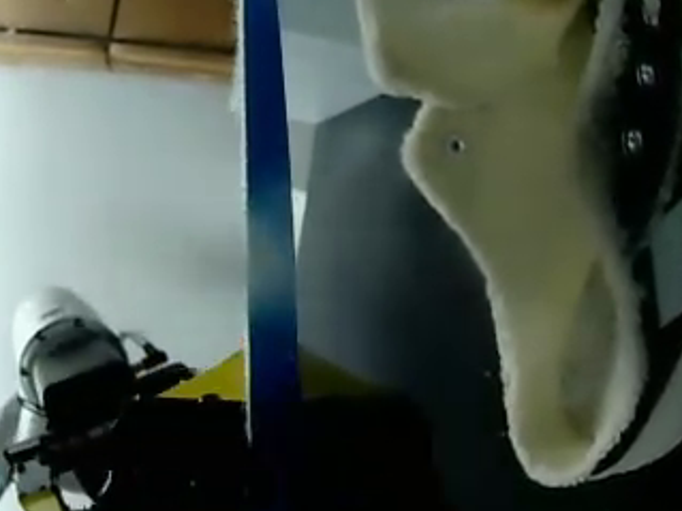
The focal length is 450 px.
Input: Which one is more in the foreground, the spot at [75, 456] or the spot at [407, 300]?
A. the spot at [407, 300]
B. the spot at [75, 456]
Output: B. the spot at [75, 456]
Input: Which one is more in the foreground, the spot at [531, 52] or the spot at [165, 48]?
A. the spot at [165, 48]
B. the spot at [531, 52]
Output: B. the spot at [531, 52]
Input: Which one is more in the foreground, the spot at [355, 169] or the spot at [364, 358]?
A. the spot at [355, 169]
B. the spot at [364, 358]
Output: B. the spot at [364, 358]
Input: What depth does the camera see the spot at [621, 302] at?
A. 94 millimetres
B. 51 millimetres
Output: A. 94 millimetres
